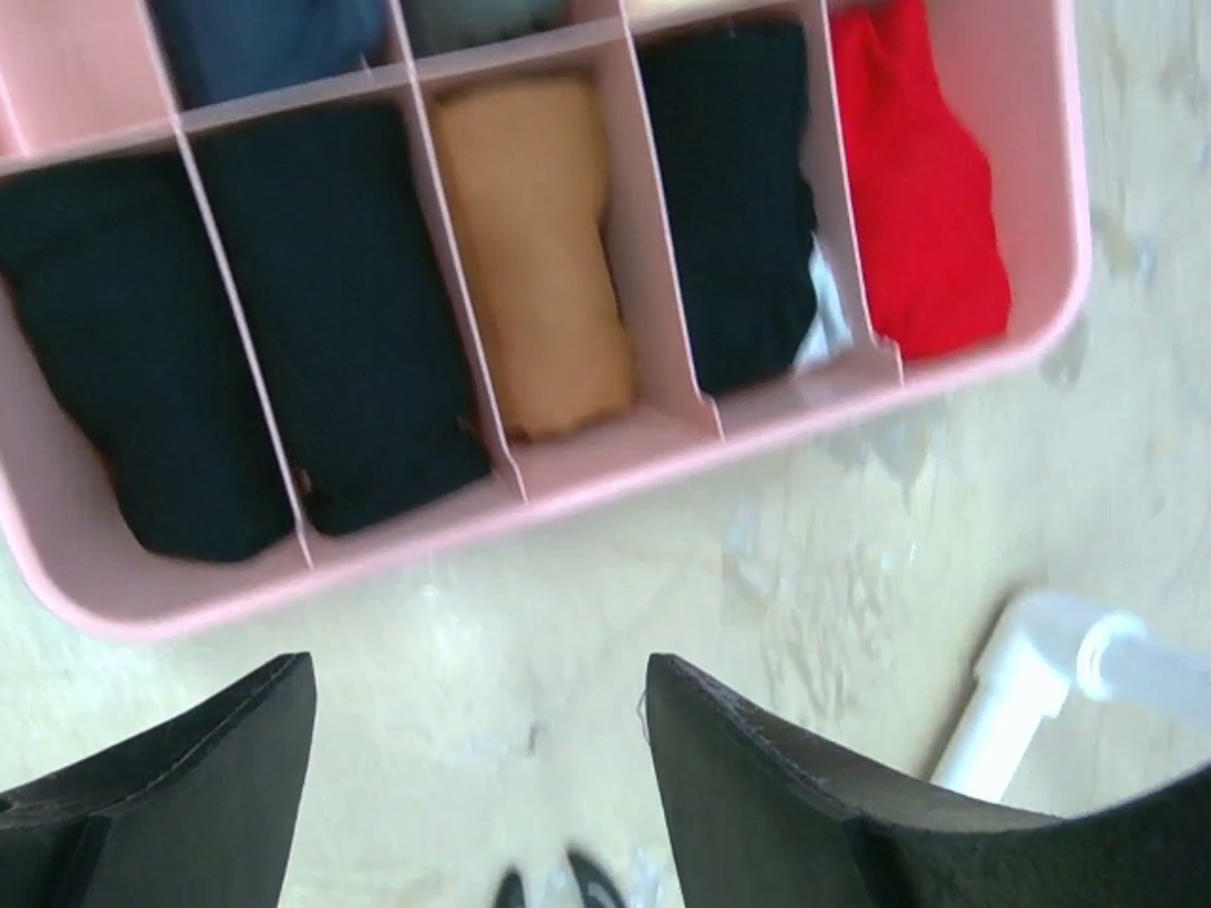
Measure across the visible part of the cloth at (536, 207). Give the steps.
Actual size ≈ 9.9 cm
Edges: (507, 81), (586, 424)
Apparent size = sqrt((586 - 507)^2 + (424 - 81)^2) = 352 px
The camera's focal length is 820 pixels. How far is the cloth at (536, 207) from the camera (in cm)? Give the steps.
Distance from the camera = focal length * actual size / apparent size = 820 * 9.9 / 352 = 23.1 cm
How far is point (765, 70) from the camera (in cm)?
22.4
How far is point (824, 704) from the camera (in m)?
0.350
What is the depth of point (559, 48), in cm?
22.0
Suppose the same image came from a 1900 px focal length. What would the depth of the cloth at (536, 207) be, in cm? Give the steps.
Distance from the camera = focal length * actual size / apparent size = 1900 * 9.9 / 352 = 53.4 cm
